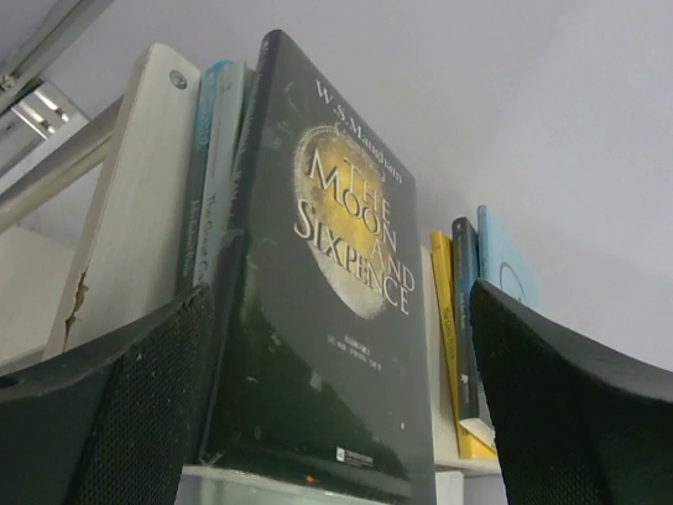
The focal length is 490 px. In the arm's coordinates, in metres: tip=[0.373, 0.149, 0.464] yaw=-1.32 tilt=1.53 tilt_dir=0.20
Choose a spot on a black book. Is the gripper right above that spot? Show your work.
Black book: at (319, 400)
Going straight down, the gripper lands at: (246, 325)
Gap right in the picture ~ 0.044 m
Gap up in the picture ~ -0.015 m
Picture right, in the arm's axes = (cos(yaw), sin(yaw)) = (cos(-1.32), sin(-1.32)) = (0.248, -0.969)
Picture up, in the arm's axes = (-sin(yaw), cos(yaw)) = (0.969, 0.248)
Move = gap right * picture right + gap up * picture up = 0.044 * (0.248, -0.969) + (-0.015) * (0.969, 0.248) = (-0.004, -0.046) m
New position = tip + move = (0.373, 0.149) + (-0.004, -0.046) = (0.369, 0.103) m
Distance to move = sqrt((-0.004)**2 + (-0.046)**2) = 0.046 m
Lined up (within 0.02 m)? 0.046 >= 0.02, so no
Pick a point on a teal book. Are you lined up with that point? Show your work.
Teal book: at (187, 227)
Going straight down, the gripper lands at: (246, 325)
Gap right in the picture ~ 0.002 m
Gap up in the picture ~ 0.069 m
Picture right, in the arm's axes = (cos(yaw), sin(yaw)) = (cos(-1.32), sin(-1.32)) = (0.248, -0.969)
Picture up, in the arm's axes = (-sin(yaw), cos(yaw)) = (0.969, 0.248)
Move = gap right * picture right + gap up * picture up = 0.002 * (0.248, -0.969) + 0.069 * (0.969, 0.248) = (0.067, 0.015) m
New position = tip + move = (0.373, 0.149) + (0.067, 0.015) = (0.440, 0.164) m
Distance to move = sqrt(0.067**2 + 0.015**2) = 0.069 m
Lined up (within 0.02 m)? 0.069 >= 0.02, so no
